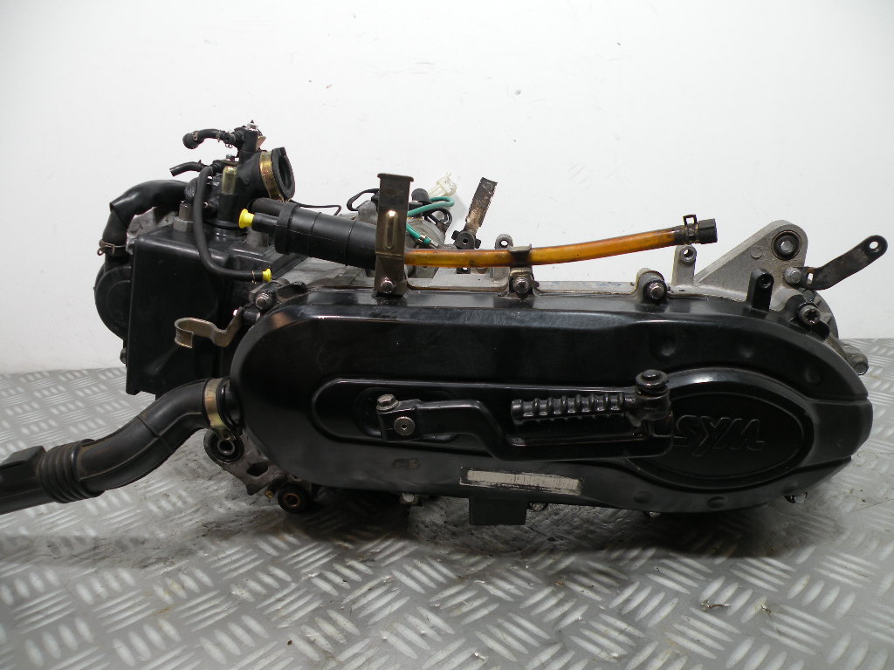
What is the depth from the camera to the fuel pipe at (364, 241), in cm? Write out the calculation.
Edge pixels: (238, 220), (716, 241)
True size across the line of sight ~ 34.4 cm
Size in pixels = sqrt((716 - 238)**2 + (241 - 220)**2) = 478 px
Focal length ~ 700 px
Distance = focal length * true size / size in pixels = 700 * 34.4 / 478 = 50.4 cm
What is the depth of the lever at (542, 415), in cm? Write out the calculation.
Edge pixels: (380, 433), (671, 411)
True size across the line of sight ~ 19.6 cm
Size in pixels = sqrt((671 - 380)**2 + (433 - 411)**2) = 292 px
Distance = focal length * true size / size in pixels = 700 * 19.6 / 292 = 47.0 cm
